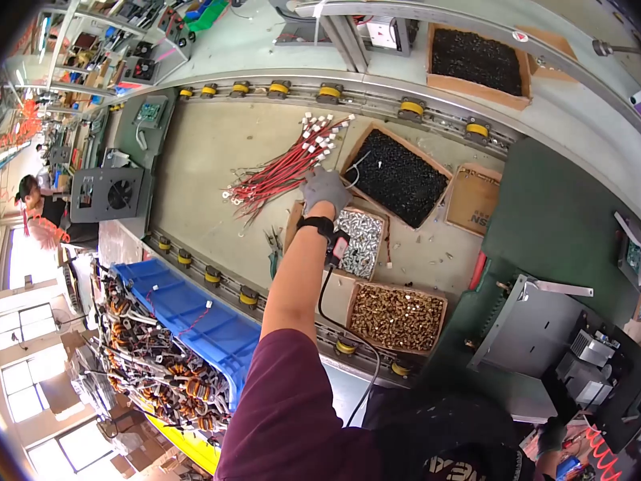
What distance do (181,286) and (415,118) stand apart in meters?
0.79

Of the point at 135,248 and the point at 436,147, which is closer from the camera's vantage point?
the point at 436,147

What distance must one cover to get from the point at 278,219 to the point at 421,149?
391 millimetres

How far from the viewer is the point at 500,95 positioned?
0.31 meters

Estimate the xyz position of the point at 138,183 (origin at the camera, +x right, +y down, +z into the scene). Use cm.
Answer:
(-71.5, -22.4, 75.1)

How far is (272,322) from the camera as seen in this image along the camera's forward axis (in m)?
0.29

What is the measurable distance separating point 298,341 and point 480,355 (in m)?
0.34

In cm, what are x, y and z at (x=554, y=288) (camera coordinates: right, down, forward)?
(45.9, 9.3, 31.1)

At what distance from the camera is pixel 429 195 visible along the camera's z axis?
478mm

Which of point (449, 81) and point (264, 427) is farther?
point (449, 81)

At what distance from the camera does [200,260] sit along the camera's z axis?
0.76 m

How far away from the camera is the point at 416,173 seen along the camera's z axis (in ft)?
1.58

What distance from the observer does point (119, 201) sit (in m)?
0.70

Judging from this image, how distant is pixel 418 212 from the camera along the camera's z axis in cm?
49.4

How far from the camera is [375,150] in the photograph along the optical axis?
50.5cm

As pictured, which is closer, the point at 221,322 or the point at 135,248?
the point at 221,322

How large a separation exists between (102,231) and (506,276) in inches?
70.72

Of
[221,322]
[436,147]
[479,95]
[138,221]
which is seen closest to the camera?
[479,95]

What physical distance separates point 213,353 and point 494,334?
550 mm

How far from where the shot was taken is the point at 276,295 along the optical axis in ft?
1.06

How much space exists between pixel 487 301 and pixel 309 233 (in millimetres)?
371

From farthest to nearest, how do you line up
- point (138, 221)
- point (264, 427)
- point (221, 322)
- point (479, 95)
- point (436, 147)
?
point (138, 221) > point (221, 322) > point (436, 147) > point (479, 95) > point (264, 427)

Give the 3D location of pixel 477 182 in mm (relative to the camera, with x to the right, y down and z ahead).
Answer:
(340, -129, 446)
